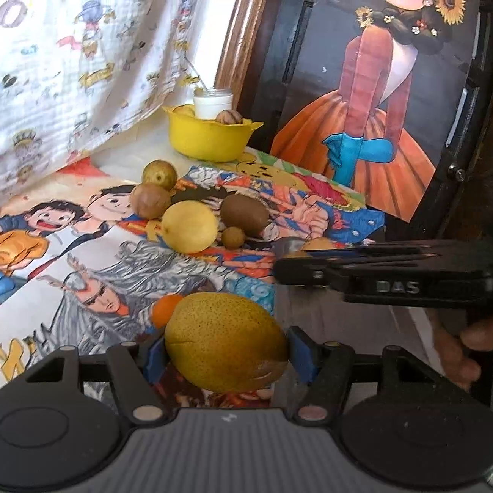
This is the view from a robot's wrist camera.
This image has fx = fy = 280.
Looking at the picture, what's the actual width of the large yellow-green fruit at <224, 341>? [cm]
Somewhere near 6.1 centimetres.

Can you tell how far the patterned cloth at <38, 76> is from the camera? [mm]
About 196 millimetres.

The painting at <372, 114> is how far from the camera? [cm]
Roughly 73.8 centimetres from the viewpoint.

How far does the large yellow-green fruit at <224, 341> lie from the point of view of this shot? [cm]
The depth is 11.9 centimetres.

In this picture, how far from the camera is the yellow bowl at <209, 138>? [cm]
50.8 centimetres.

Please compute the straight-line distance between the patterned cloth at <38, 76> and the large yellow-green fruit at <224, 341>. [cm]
They're about 31.9 centimetres apart.

